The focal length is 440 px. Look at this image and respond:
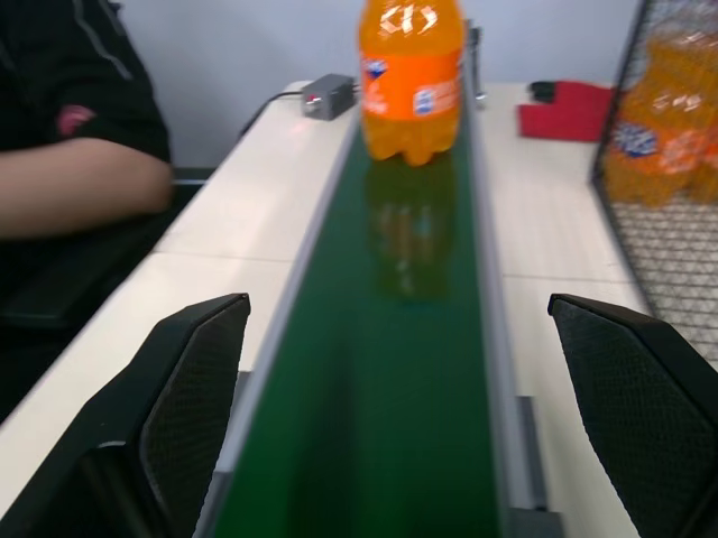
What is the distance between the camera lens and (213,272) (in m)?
0.338

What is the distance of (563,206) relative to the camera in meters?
0.368

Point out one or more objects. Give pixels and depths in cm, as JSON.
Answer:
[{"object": "small grey box", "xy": [328, 94], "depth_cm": 50.9}, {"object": "bottle", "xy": [412, 79], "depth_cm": 25.3}]

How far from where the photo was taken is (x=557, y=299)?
0.326 feet

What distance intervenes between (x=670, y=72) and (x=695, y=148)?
0.196ft

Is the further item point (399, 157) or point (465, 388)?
point (399, 157)

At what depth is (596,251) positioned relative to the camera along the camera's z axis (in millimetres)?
325

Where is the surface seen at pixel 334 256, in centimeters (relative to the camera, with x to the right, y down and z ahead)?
(-1.2, -0.7, 22.3)

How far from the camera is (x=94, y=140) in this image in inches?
18.61

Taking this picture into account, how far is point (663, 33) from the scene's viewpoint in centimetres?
29.6

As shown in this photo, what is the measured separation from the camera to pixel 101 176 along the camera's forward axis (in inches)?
18.50

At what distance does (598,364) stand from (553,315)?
20mm

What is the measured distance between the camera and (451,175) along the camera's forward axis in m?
0.281

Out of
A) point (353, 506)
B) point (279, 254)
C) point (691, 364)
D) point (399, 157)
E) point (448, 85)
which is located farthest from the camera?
point (279, 254)

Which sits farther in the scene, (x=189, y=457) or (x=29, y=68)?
(x=29, y=68)

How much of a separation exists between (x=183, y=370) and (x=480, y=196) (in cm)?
22.6

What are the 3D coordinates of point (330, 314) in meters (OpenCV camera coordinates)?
(-0.012, 0.019, 0.189)

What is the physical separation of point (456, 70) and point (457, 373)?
0.186 m
